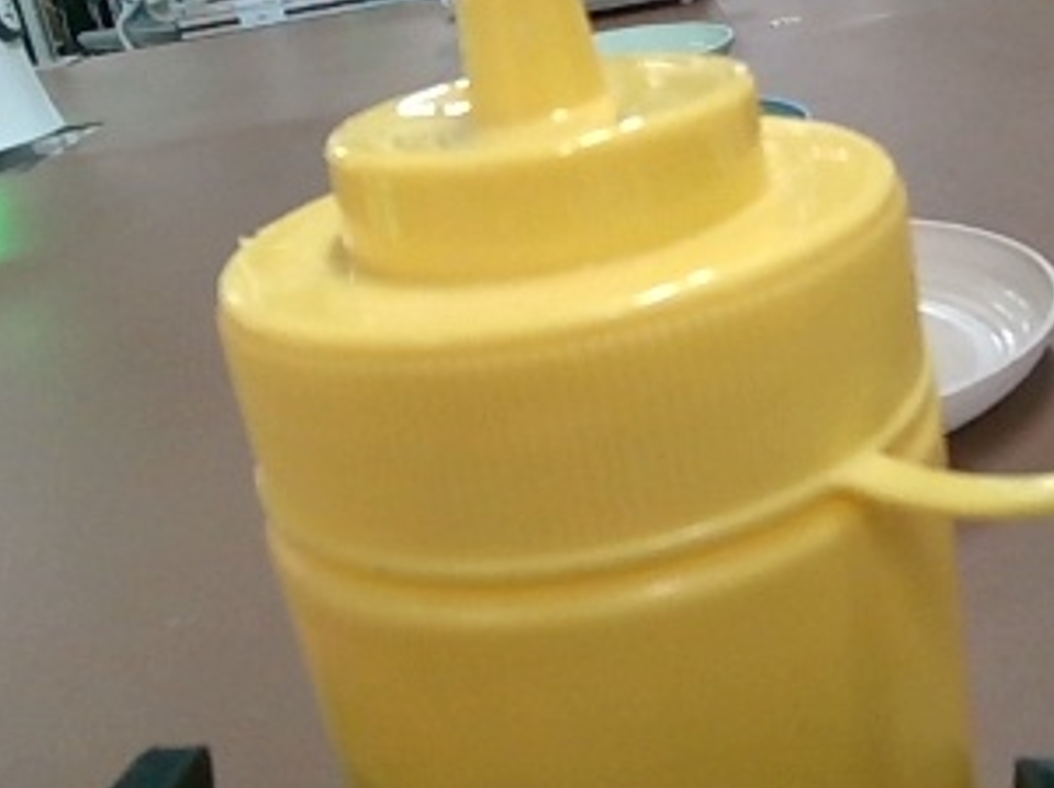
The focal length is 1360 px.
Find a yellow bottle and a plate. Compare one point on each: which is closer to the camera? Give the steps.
Yellow bottle: pixel (586, 327), depth: about 9.3 cm
Plate: pixel (992, 299), depth: about 48.6 cm
Depths: 9.3 < 48.6
Closer: yellow bottle
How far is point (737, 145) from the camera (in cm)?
10.6
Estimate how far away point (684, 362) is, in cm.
9.5
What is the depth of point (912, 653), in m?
0.115
